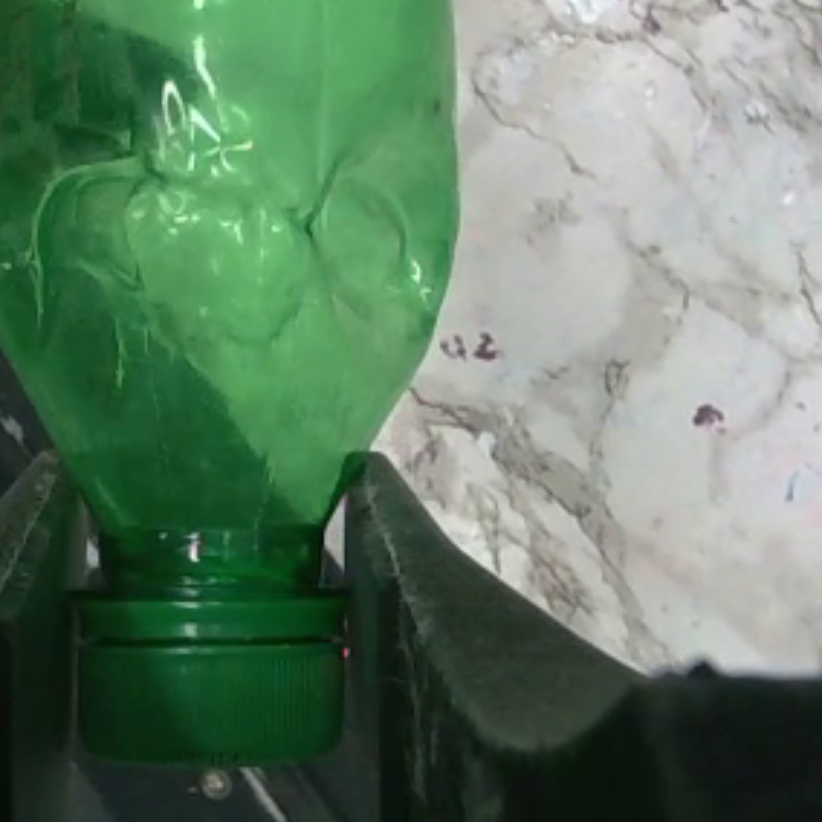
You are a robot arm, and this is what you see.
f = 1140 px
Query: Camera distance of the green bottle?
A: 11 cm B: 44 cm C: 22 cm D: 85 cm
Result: A
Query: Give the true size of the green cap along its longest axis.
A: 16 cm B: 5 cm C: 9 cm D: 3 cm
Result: D
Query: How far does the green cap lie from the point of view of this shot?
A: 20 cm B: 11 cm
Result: B
